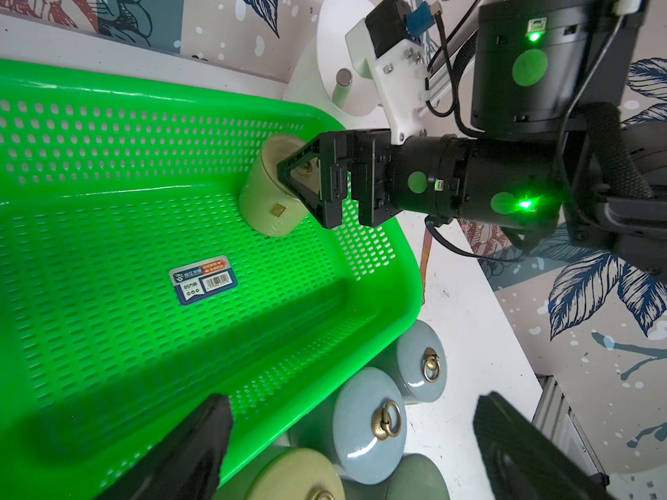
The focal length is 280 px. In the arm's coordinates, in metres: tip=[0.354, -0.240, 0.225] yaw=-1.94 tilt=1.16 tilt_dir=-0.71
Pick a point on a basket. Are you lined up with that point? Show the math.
Basket: at (105, 163)
Where the gripper would land if it went straight down: (204, 426)
Offset right in the image: about -0.133 m
Offset up in the image: about 0.174 m
Image right, in the arm's axes = (cos(yaw), sin(yaw)) = (cos(-1.94), sin(-1.94)) = (-0.361, -0.933)
Image up, in the arm's axes = (-sin(yaw), cos(yaw)) = (0.933, -0.361)
Move = offset right * image right + offset up * image up = -0.133 * (-0.361, -0.933) + 0.174 * (0.933, -0.361) = (0.210, 0.061) m
Goal = tip + move = (0.354, -0.240) + (0.210, 0.061) = (0.564, -0.179) m
Distance to move = sqrt(0.210^2 + 0.061^2) = 0.219 m
Lined up (within 0.02 m)? 0.219 >= 0.02, so no
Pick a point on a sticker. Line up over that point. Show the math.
Sticker: at (202, 278)
Where the gripper would land if it went straight down: (204, 426)
Offset right in the image: about -0.034 m
Offset up in the image: about 0.118 m
Image right, in the arm's axes = (cos(yaw), sin(yaw)) = (cos(-1.94), sin(-1.94)) = (-0.361, -0.933)
Image up, in the arm's axes = (-sin(yaw), cos(yaw)) = (0.933, -0.361)
Move = offset right * image right + offset up * image up = -0.034 * (-0.361, -0.933) + 0.118 * (0.933, -0.361) = (0.122, -0.011) m
Goal = tip + move = (0.354, -0.240) + (0.122, -0.011) = (0.476, -0.251) m
Distance to move = sqrt(0.122^2 + (-0.011)^2) = 0.122 m
Lined up to begin with (within 0.02 m)? 0.122 >= 0.02, so no
